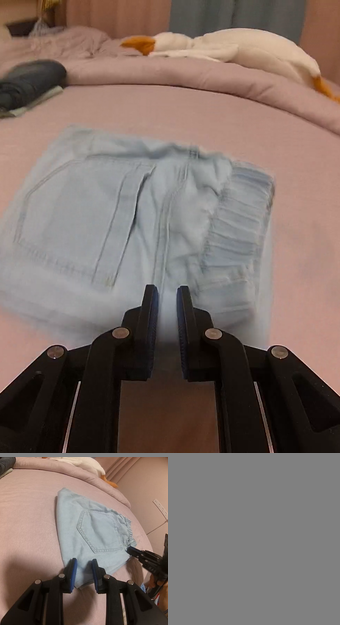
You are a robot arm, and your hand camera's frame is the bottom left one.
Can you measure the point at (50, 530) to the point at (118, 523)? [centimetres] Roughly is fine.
19 centimetres
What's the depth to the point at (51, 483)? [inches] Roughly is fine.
9 inches
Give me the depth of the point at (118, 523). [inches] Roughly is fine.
9 inches
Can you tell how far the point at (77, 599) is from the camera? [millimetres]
91 millimetres
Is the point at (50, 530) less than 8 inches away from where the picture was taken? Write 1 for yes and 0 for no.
1
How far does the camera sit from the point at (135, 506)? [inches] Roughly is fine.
40 inches
